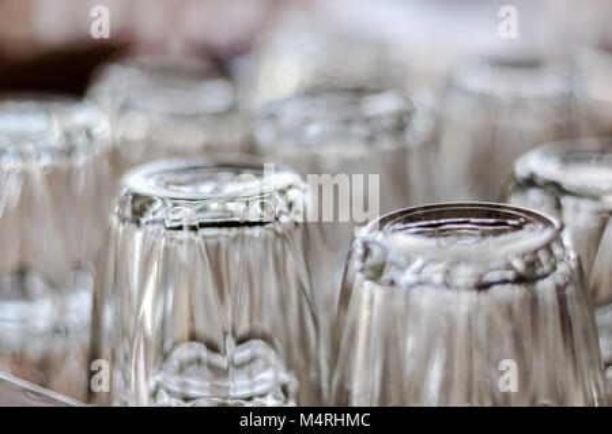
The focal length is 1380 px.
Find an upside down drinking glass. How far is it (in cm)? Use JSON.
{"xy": [464, 312], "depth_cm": 35.3}
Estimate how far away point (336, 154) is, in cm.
52.5
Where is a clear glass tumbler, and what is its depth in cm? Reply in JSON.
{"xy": [347, 165], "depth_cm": 52.4}
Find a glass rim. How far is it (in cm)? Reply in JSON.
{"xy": [465, 251], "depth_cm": 35.1}
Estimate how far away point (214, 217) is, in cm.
39.5
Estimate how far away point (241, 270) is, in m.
0.402
